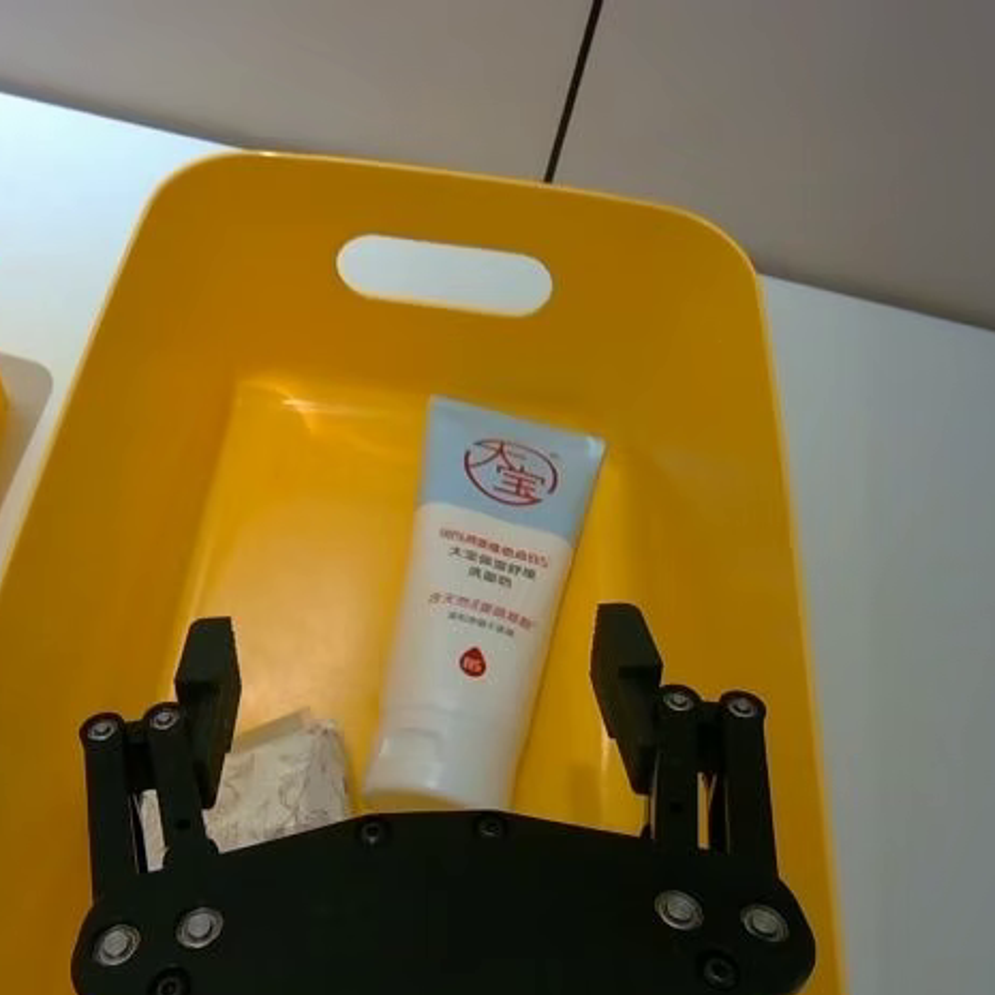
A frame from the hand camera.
Input: Give me the longest visible dimension of the red round logo. [inches] Use a full sentence.
Output: The longest visible dimension of the red round logo is 1.5 inches.
Input: Estimate the true distance between the small cream carton at column 268, row 782 and the yellow basket at column 444, row 180. [inches] Use a full sentence.
Output: Going straight from the small cream carton to the yellow basket covers 8.2 inches.
Input: What's the depth of the small cream carton in this frame? [inches] Use a full sentence.
Output: The small cream carton has a depth from the camera of 11.3 inches.
